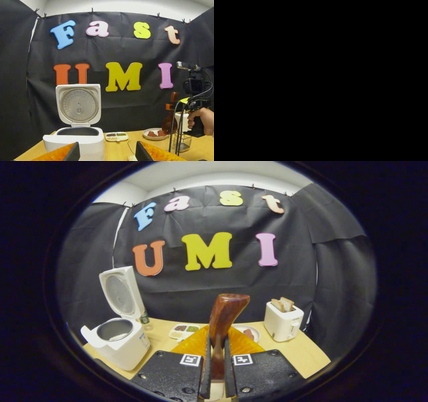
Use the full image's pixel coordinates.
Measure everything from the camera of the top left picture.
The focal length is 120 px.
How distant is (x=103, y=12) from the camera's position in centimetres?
108.5

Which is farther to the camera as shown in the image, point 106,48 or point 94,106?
point 106,48

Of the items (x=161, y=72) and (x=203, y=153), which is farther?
(x=161, y=72)

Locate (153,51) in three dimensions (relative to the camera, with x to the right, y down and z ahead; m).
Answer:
(0.431, -0.315, 1.063)

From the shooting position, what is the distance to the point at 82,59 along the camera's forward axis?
1.03 m

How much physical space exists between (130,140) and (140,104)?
44.4 centimetres

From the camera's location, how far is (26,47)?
0.89 metres

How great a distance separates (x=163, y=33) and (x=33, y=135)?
168.9 centimetres

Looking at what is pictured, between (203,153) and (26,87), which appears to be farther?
(26,87)

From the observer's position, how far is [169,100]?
104.5cm

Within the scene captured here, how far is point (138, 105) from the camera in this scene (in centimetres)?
103.1

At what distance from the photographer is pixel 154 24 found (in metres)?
1.10

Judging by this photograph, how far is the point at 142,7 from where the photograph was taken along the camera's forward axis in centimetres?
121.1

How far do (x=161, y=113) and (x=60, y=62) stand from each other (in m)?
1.06

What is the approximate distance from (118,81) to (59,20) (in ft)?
3.02

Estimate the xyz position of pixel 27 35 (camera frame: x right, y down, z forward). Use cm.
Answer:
(-73.9, -49.9, 89.7)

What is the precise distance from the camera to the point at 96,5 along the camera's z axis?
1.21 m
